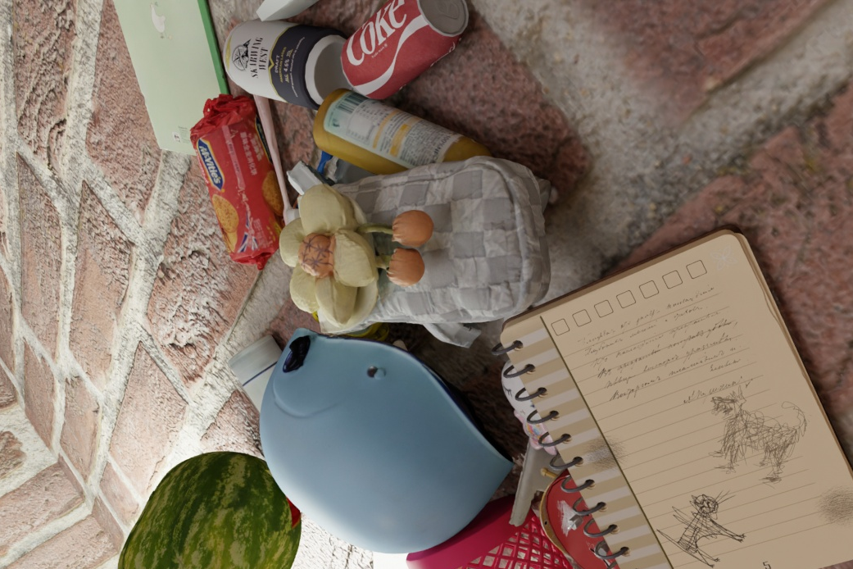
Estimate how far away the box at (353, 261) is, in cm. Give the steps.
Edges: (288, 171), (471, 342)
Real size ≈ 21.0 cm
Apparent size = √((471 - 288)² + (342 - 171)²) = 250 px
Focal length ≈ 750 px
Depth = focal length · real size / apparent size = 750 · 21.0 / 250 = 63.0 cm
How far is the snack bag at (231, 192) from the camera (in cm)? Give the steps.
Edges: (209, 98), (263, 266)
Real size ≈ 18.0 cm
Apparent size = √((263 - 209)² + (266 - 98)²) = 176 px
Depth = focal length · real size / apparent size = 750 · 18.0 / 176 = 76.7 cm
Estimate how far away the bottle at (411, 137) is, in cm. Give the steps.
Edges: (332, 92), (490, 155)
Real size ≈ 12.8 cm
Apparent size = √((490 - 332)² + (155 - 92)²) = 170 px
Depth = focal length · real size / apparent size = 750 · 12.8 / 170 = 56.5 cm
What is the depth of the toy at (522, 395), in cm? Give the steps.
Edges: (504, 346), (553, 455)
Real size ≈ 9.6 cm
Apparent size = √((553 - 504)² + (455 - 346)²) = 120 px
Depth = focal length · real size / apparent size = 750 · 9.6 / 120 = 60.0 cm
